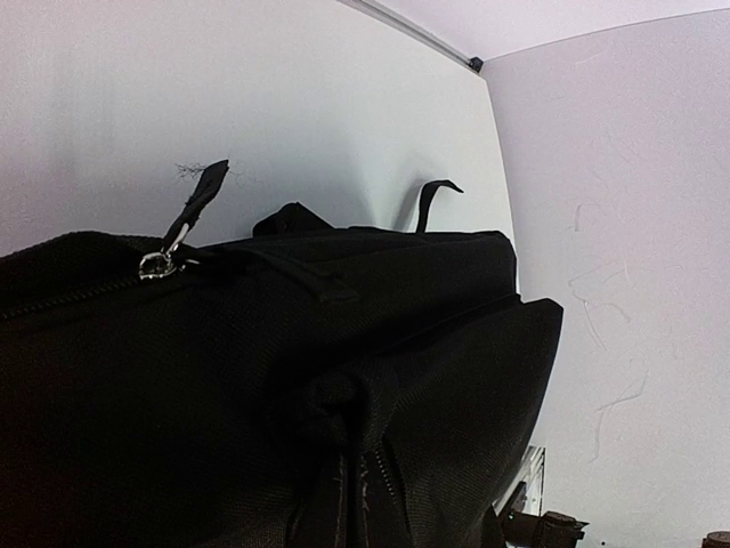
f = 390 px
the depth at point [528, 77]? Report lengths in cm. Use a full sentence. -> Seen from the camera, point [528, 77] lies at a depth of 58 centimeters.
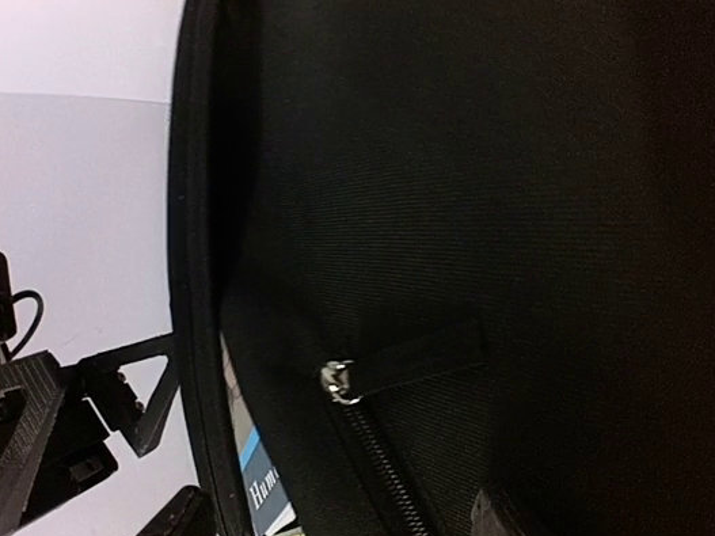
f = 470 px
the depth at point [691, 158]? Report lengths in cm. Use a full sentence. -> Seen from the camera, point [691, 158] lies at a depth of 7 centimeters.
